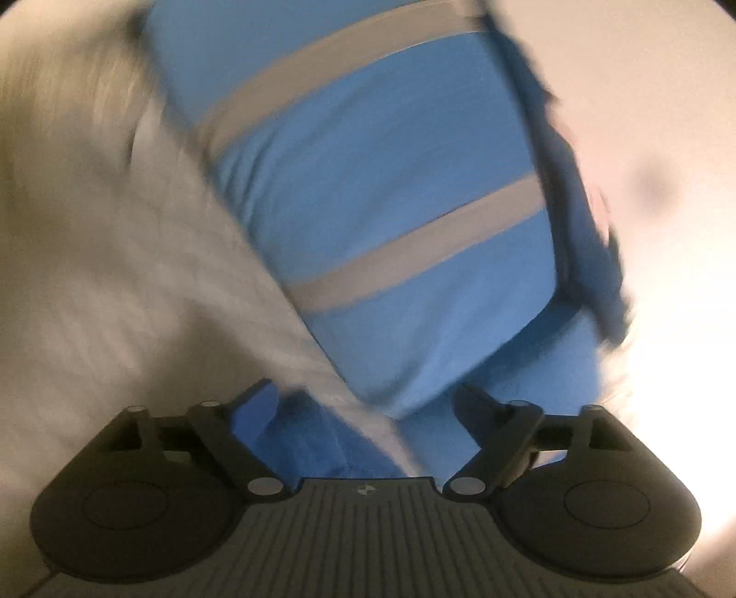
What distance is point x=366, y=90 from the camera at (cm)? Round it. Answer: 26
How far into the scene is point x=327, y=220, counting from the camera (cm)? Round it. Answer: 32
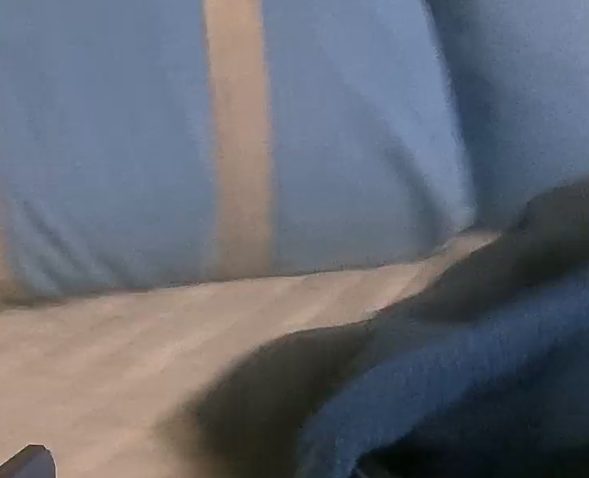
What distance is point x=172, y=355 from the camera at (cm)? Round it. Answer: 37
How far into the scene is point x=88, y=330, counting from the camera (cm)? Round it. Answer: 39
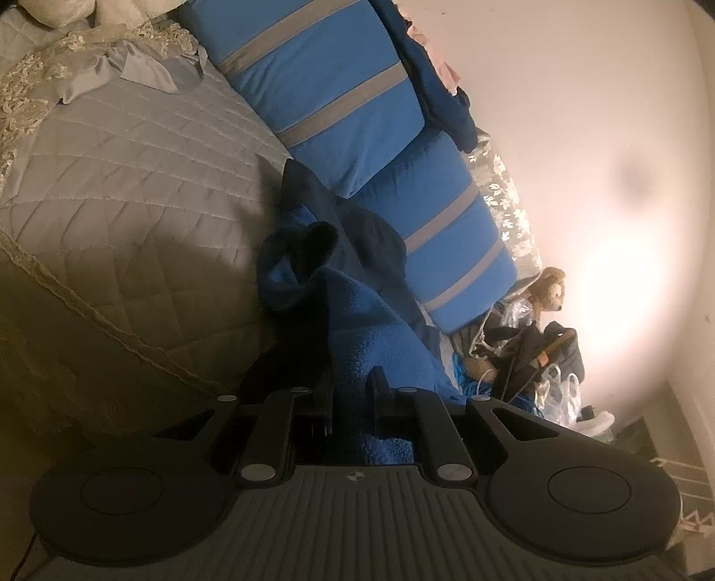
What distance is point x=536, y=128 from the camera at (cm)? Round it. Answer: 93
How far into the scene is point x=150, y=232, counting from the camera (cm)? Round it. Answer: 24
